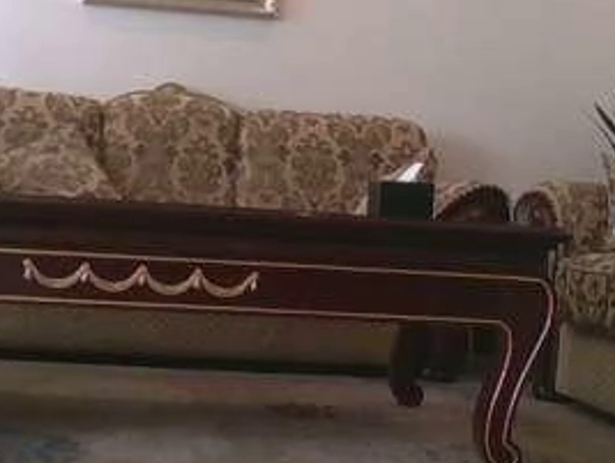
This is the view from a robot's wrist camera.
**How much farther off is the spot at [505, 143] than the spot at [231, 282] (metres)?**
Approximately 2.28 m

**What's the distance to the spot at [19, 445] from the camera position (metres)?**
Approximately 1.78 m

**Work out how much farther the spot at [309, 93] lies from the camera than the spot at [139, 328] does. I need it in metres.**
Approximately 1.04 m

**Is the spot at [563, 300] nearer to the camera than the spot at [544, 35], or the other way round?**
The spot at [563, 300]

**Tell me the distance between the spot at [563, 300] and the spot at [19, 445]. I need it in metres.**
Approximately 1.50 m

